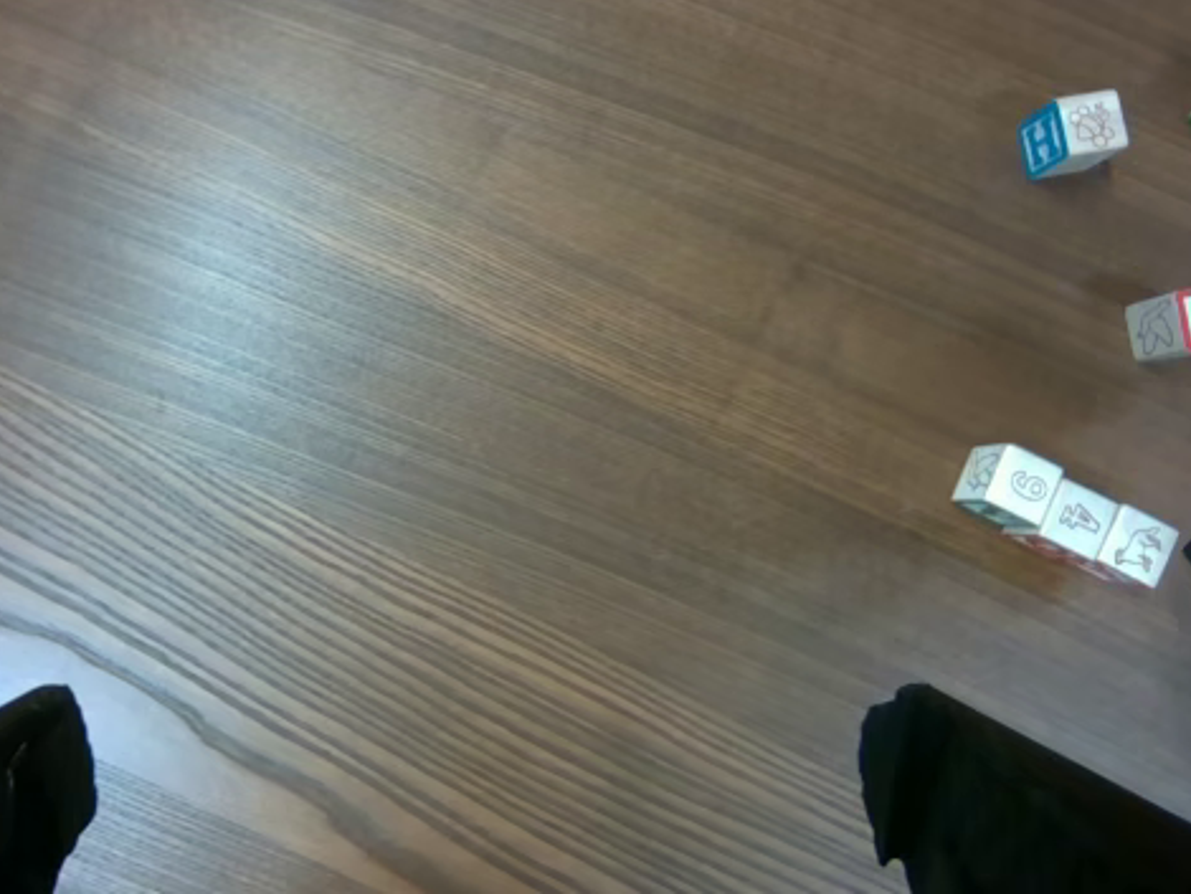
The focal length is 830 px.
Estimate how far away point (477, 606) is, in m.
0.406
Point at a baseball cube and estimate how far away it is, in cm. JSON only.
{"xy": [1073, 135], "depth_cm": 39.9}
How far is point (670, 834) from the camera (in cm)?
39.8
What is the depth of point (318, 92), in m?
0.428
